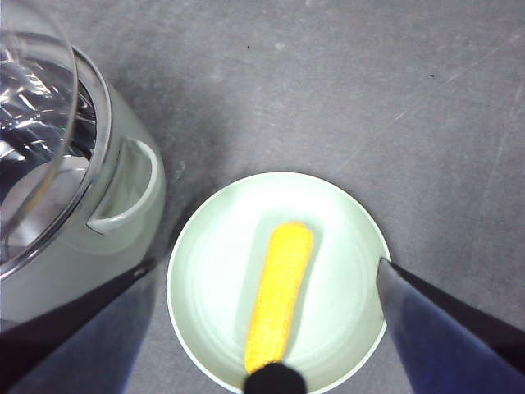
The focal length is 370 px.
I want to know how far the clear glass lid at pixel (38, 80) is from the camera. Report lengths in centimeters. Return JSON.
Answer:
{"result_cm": 34.3}
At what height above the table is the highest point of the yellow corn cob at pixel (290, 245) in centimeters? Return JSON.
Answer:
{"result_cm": 4.2}
